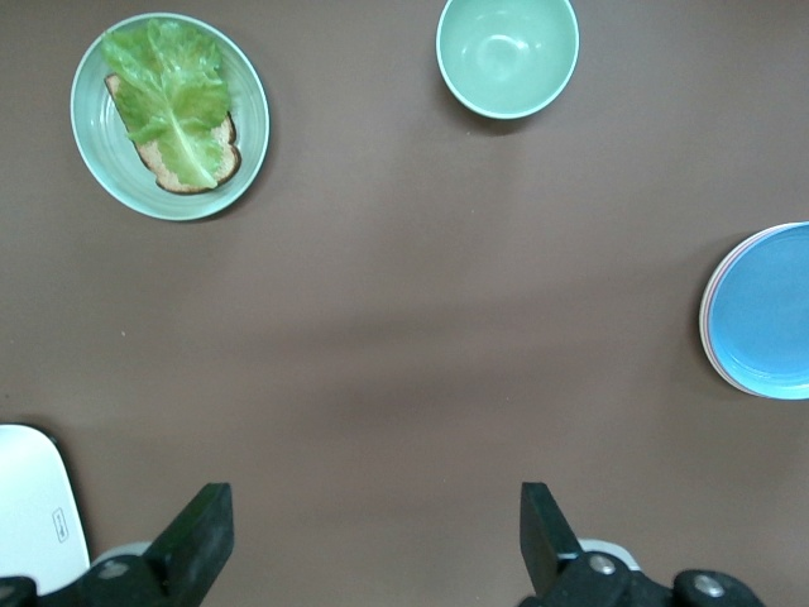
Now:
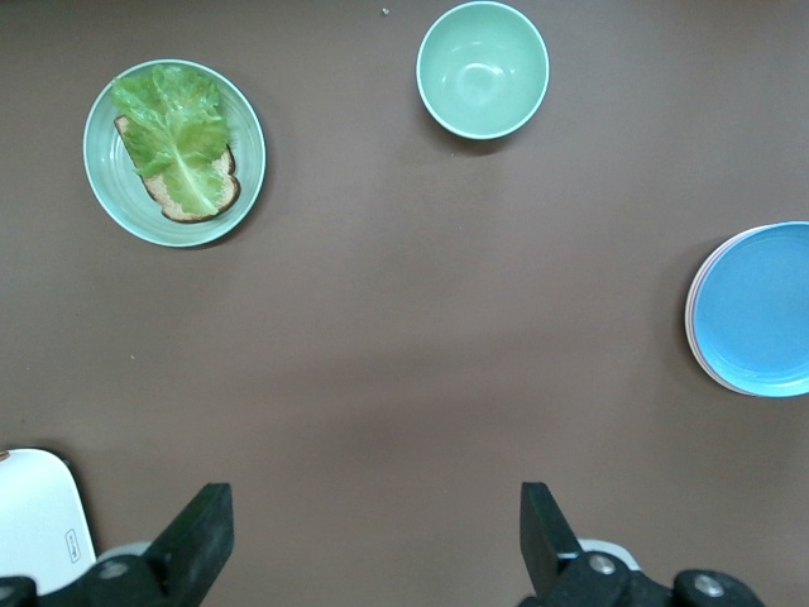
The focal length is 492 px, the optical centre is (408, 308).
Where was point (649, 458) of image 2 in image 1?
[651, 455]
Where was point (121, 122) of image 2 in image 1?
[113, 81]
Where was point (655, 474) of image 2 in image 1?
[656, 471]
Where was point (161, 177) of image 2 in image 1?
[155, 144]
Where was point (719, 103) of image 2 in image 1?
[754, 90]
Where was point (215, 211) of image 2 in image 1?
[214, 184]
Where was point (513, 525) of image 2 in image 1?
[511, 516]
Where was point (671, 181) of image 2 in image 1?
[696, 172]
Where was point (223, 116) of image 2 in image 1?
[223, 80]
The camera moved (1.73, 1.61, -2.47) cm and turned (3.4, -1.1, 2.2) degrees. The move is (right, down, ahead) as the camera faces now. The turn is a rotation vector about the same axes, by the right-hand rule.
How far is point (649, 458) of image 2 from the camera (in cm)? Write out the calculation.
In image 1: (651, 455)
Lens distortion: small
With the camera's turn undone = (651, 455) rotated by (-3.4, 1.1, -2.2) degrees = (674, 479)
Parallax in x = 674 - 649 = 25 px
Pixels from centre = 674 - 408 = 266 px
Depth = (focal length * move right - pixels from centre * move ahead) / parallax = (492 * 1.73 - 266 * (-2.47)) / 25 = (851.16 - (-657.02)) / 25 = 1508.18 / 25 = 60.3 cm
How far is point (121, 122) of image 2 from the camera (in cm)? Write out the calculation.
In image 1: (113, 81)
Lens distortion: small
With the camera's turn undone = (113, 81) rotated by (-3.4, 1.1, -2.2) degrees = (125, 129)
Parallax in y = 129 - 122 = 7 px, too small to triangulate
Depth by eye ~ 53.3 cm
